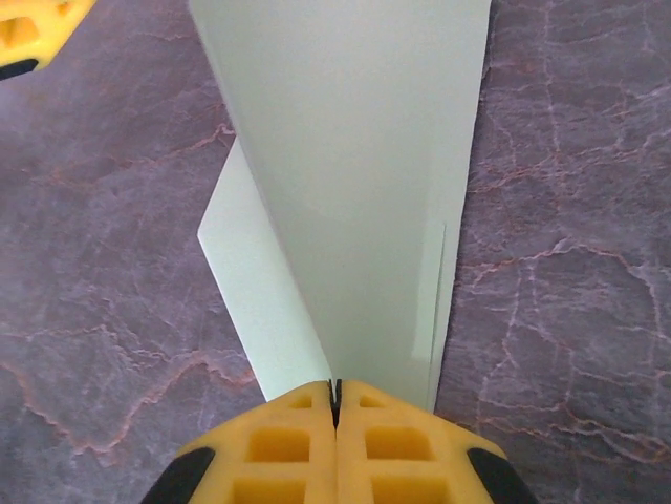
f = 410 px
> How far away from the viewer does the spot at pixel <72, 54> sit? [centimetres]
Around 29.5 cm.
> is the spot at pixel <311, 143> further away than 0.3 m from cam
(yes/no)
No
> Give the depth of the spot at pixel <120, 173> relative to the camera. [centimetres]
About 19.5 cm from the camera.
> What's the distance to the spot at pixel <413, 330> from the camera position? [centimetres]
Depth: 9.8 cm.
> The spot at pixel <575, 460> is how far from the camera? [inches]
Somewhere near 3.0 in.
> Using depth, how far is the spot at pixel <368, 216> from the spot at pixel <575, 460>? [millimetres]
Around 73 mm, point to point.
